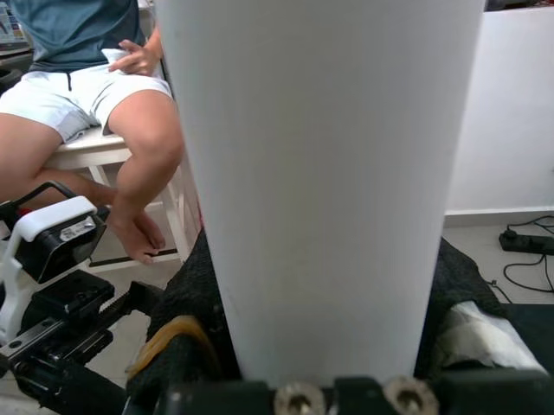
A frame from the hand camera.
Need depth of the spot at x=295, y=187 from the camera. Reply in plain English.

Measured from the camera, the spot at x=295, y=187 is 54 mm away.

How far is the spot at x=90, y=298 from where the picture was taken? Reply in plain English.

Relative to the camera, the spot at x=90, y=298 sits at a depth of 233 mm.

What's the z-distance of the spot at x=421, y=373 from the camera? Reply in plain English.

The z-distance from the camera to the spot at x=421, y=373 is 64 mm.

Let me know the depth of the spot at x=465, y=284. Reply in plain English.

Relative to the camera, the spot at x=465, y=284 sits at a depth of 64 mm.

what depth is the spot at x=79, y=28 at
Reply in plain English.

The spot at x=79, y=28 lies at roughly 867 mm from the camera.

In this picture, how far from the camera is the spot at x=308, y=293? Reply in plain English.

In camera coordinates, the spot at x=308, y=293 has a depth of 61 mm.

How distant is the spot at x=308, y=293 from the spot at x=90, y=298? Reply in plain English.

The distance from the spot at x=90, y=298 to the spot at x=308, y=293 is 222 mm.

